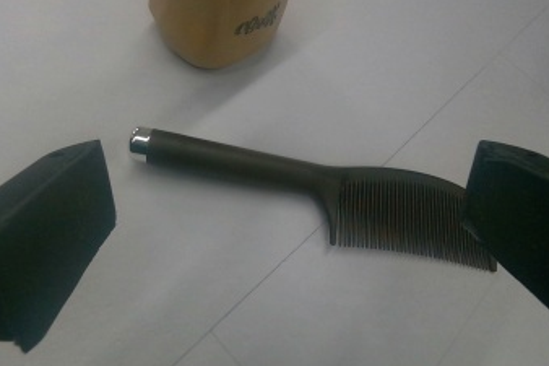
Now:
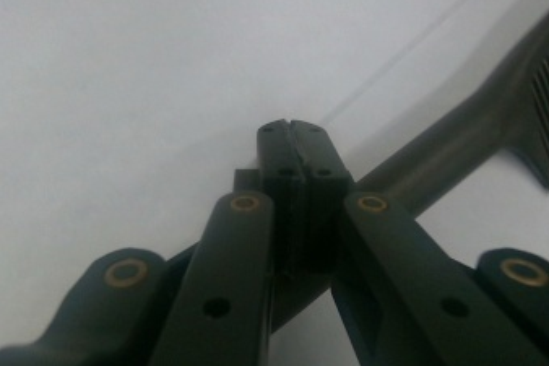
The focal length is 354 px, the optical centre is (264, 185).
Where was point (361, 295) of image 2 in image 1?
out of view
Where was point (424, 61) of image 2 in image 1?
[303, 261]
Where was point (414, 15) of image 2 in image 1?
[296, 232]
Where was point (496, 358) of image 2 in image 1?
on the gripper
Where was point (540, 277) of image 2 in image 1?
on the gripper
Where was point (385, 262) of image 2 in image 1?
on the gripper
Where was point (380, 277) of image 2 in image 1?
on the gripper
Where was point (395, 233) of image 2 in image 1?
on the gripper
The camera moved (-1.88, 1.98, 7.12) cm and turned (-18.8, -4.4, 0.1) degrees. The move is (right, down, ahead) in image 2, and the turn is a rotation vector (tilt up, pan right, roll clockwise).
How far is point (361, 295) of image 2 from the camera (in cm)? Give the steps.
Same point in image 1: out of view, so can't triangulate
Depth by eye ≈ 7.2 cm
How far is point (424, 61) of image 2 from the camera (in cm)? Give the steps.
Same point in image 1: (303, 261)
Lens distortion: small
Without the rotation = (303, 261) rotated by (18.8, 4.4, -0.1) degrees = (330, 144)
Parallax in x = 330 − 424 = -94 px
Pixels from centre = 330 − 264 = 66 px
Depth = (focal length × move right − pixels from centre × move ahead) / parallax = (354 × (-1.88) − 66 × 7.12) / (-94) = (-665.52 − 469.92) / (-94) = -1135.44 / (-94) = 12.1 cm
